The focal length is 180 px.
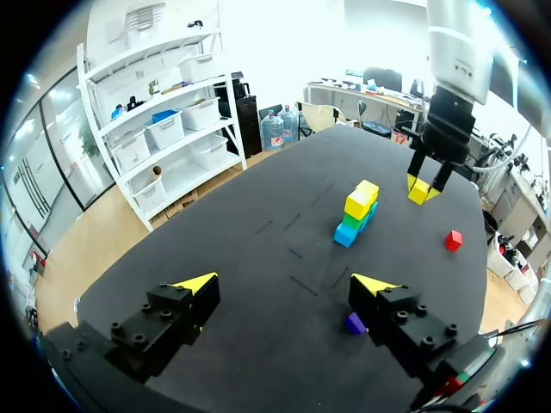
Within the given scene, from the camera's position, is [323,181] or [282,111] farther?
[282,111]

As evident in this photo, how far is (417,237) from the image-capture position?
291 millimetres

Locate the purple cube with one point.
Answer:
(355, 323)

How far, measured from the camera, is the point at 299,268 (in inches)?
10.75

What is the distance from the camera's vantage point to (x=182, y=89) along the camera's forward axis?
95.2cm

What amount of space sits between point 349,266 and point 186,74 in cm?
158.4

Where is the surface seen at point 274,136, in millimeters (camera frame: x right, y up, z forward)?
(-109, 857, 1981)

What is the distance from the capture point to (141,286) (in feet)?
0.794

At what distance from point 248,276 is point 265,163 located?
13.02 inches

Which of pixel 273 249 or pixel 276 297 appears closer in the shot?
pixel 276 297

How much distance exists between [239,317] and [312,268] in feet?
0.435

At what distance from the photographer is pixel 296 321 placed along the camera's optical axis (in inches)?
8.42

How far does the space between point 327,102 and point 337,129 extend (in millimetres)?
2589

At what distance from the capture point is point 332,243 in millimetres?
302

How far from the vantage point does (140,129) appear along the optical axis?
3.167 ft

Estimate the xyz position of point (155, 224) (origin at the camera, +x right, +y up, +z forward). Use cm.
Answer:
(-111.3, -12.8, 128.8)

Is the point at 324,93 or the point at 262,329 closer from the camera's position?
the point at 262,329

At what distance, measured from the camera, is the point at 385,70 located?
162.5 cm
